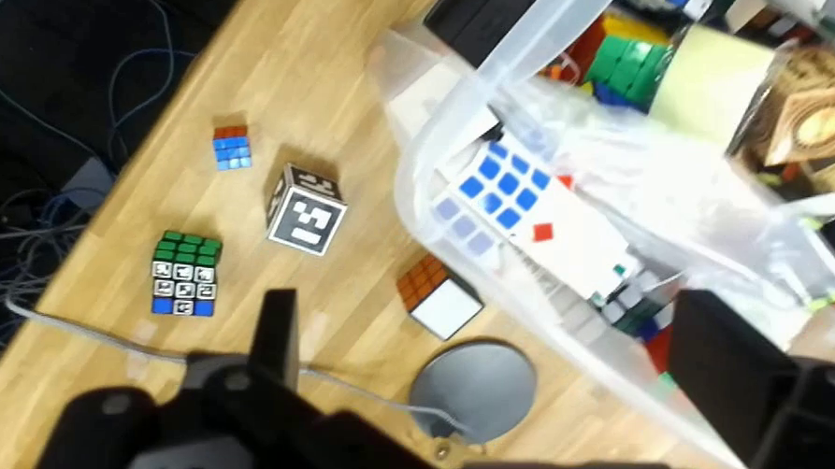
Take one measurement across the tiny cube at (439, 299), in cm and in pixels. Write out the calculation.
Real size ≈ 7.5 cm
Edges: (410, 270), (464, 324)
Apparent size = sqrt((464 - 410)^2 + (324 - 270)^2) = 76 px
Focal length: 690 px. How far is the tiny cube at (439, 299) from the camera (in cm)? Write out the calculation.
Depth = focal length * real size / apparent size = 690 * 7.5 / 76 = 68.1 cm
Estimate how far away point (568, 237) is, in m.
0.50
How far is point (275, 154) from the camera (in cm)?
63.2
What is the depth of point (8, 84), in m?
1.25
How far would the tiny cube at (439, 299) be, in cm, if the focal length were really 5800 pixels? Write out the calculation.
Depth = focal length * real size / apparent size = 5800 * 7.5 / 76 = 572.4 cm
